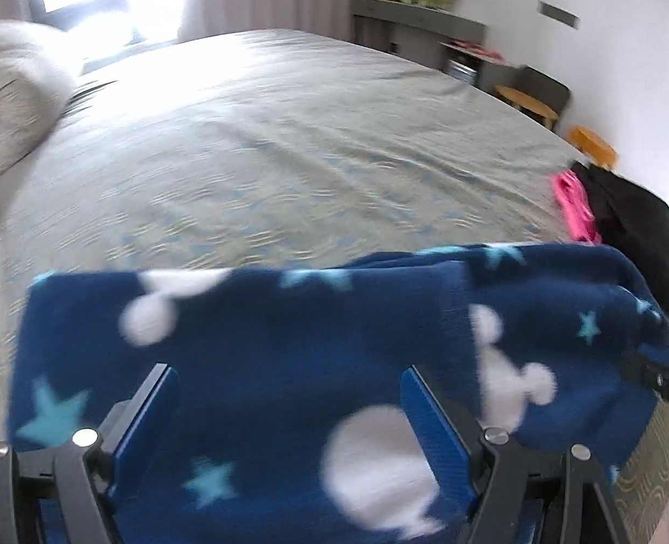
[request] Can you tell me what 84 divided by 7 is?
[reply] 84 divided by 7 is 12.
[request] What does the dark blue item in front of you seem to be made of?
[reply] It seems to be made of a soft, fleece-like fabric.
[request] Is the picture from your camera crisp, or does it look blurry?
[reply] It looks somewhat blurry, including on the patterned cloth in front of me.
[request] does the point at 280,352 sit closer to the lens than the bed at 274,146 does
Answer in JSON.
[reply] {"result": true}
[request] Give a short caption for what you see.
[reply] Blue star-patterned blanket on a bed
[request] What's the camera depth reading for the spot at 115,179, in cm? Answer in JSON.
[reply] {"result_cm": 35.4}
